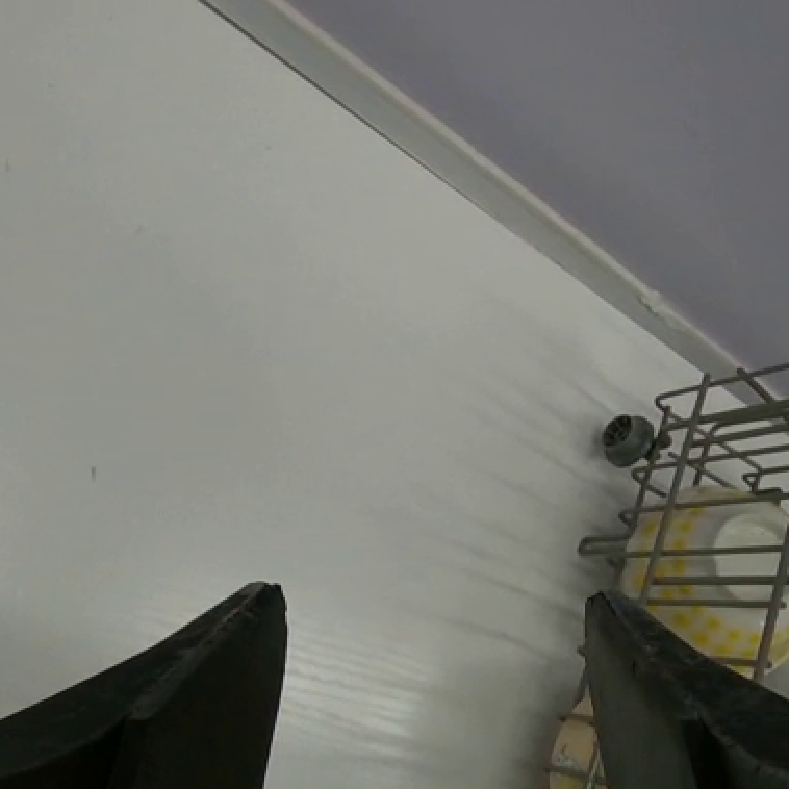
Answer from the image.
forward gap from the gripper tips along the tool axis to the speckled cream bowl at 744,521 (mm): 198
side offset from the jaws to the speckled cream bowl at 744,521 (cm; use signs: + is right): +16
